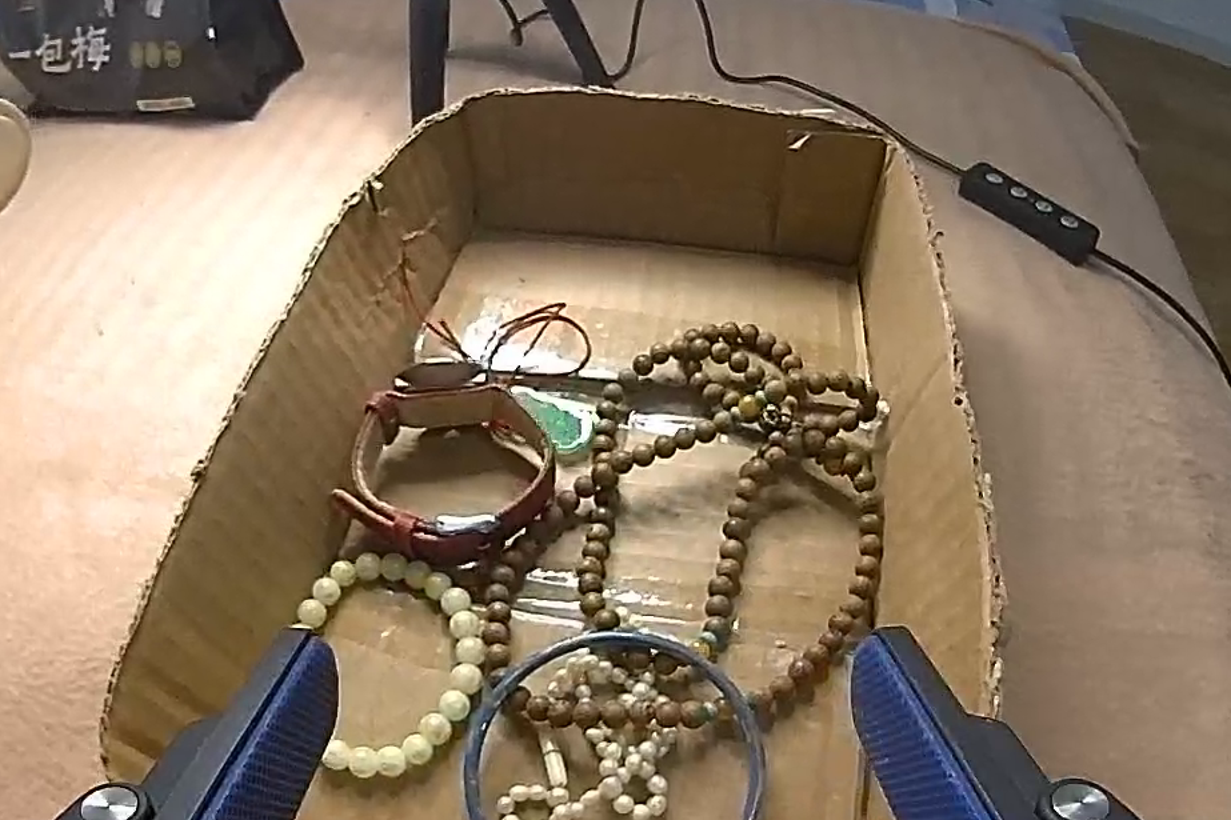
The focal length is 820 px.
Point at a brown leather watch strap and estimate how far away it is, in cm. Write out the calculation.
Pixel: (436, 396)
Opposite edges: (371, 535), (517, 398)
Span in the image = sqrt((517 - 371)^2 + (535 - 398)^2) = 200 px
Real span: about 6.0 cm
Distance = focal length * real span / span in the image = 820 * 6.0 / 200 = 24.6 cm
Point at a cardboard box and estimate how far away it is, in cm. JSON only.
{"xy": [651, 216], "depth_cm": 30.8}
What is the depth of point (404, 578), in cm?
22.0
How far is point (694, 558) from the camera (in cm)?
22.7
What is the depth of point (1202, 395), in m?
0.269
